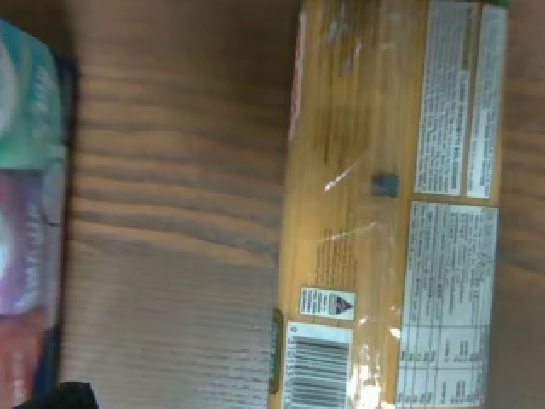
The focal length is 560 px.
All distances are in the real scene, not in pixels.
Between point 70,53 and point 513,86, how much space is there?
19.8cm

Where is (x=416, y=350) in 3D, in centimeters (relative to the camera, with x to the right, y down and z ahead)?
(5.6, 5.7, 20.9)

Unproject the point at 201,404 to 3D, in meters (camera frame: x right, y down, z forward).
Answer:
(-0.030, 0.089, 0.250)

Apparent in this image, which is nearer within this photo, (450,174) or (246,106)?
(450,174)

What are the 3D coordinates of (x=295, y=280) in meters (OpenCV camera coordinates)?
(0.010, 0.031, 0.224)

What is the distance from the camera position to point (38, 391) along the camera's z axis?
23.7 cm

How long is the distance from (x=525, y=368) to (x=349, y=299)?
94 millimetres

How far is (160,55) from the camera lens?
25.7 centimetres

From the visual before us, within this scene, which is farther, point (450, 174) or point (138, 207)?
point (138, 207)

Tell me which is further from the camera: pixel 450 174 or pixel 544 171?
pixel 544 171

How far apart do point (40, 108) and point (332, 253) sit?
0.405 ft

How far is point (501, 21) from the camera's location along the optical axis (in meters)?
0.21

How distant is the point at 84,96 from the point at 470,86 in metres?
0.17

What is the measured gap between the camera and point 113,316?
255 millimetres

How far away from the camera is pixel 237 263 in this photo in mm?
250

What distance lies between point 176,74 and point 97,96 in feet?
0.12

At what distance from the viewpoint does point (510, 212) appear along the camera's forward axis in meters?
0.24

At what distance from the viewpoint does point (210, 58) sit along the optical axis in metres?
0.26

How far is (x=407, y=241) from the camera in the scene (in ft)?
0.69

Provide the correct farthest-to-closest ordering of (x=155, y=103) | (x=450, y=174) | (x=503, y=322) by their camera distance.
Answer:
(x=155, y=103), (x=503, y=322), (x=450, y=174)

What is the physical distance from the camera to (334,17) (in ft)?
0.73

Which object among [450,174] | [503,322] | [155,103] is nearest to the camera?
[450,174]

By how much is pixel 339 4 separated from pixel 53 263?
0.16 meters
